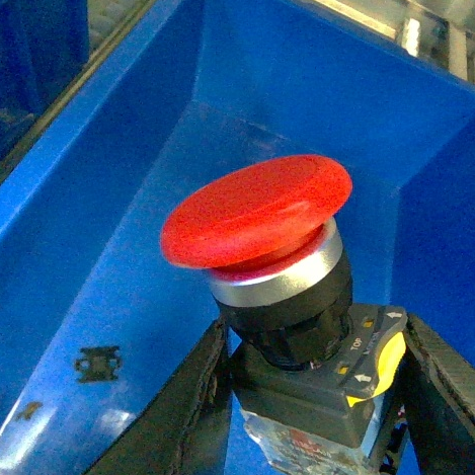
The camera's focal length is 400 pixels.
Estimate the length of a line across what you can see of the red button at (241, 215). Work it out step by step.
Actual span: about 3.8 cm
Opposite edges: (160, 243), (351, 179)
Apparent span = sqrt((351 - 160)^2 + (243 - 179)^2) = 201 px
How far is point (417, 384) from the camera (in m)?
0.081
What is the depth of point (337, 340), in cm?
8.1
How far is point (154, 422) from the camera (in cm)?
6.6
